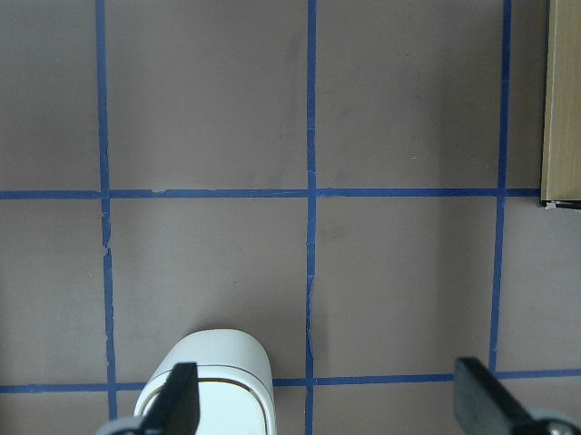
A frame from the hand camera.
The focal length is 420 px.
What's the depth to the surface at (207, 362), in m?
0.401

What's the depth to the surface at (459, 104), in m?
0.496

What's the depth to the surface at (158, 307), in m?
0.504

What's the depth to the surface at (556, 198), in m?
0.496

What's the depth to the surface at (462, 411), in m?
0.138

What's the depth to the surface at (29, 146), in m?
0.475

